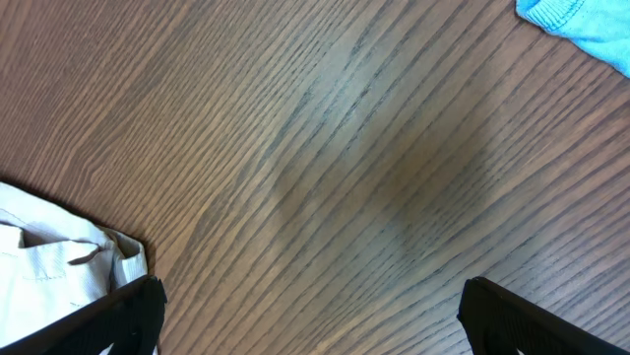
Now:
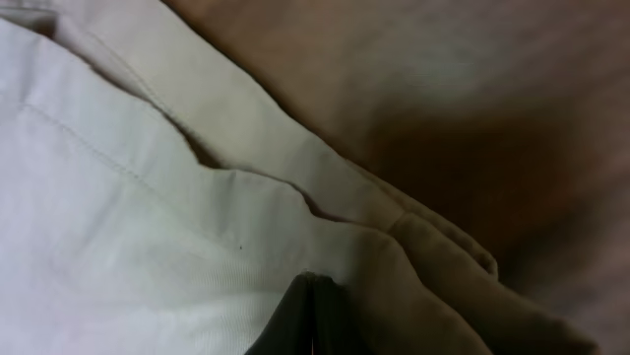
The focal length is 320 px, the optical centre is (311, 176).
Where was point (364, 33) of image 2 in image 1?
[118, 187]
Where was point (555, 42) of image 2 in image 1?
[171, 181]
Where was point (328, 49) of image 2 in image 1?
[109, 195]
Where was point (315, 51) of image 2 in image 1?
[105, 196]
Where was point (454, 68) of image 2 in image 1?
[148, 194]
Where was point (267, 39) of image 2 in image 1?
[86, 195]
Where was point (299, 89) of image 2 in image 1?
[104, 211]
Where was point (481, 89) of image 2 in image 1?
[158, 199]
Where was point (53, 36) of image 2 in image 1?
out of view
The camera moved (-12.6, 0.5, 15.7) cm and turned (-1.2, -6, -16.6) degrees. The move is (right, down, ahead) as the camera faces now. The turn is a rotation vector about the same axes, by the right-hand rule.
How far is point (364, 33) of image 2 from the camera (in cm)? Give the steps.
Same point in image 1: (118, 187)
Lens distortion: small
Without the rotation = (118, 187) rotated by (1.2, 6, 16.6) degrees = (166, 132)
Disparity in x = 166 − 364 = -198 px
Pixels from centre = 166 − 311 = -145 px
Depth = (focal length × move right − pixels from centre × move ahead) / disparity = (320 × (-12.6) − (-145) × 15.7) / (-198) = (-4032 − (-2276.5)) / (-198) = -1755.5 / (-198) = 8.9 cm
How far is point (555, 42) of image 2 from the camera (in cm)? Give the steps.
Same point in image 1: (171, 181)
Lens distortion: small
Without the rotation = (171, 181) rotated by (1.2, 6, 16.6) degrees = (214, 140)
Disparity in x = 214 − 555 = -341 px
Pixels from centre = 214 − 311 = -97 px
Depth = (focal length × move right − pixels from centre × move ahead) / disparity = (320 × (-12.6) − (-97) × 15.7) / (-341) = (-4032 − (-1522.9)) / (-341) = -2509.1 / (-341) = 7.4 cm
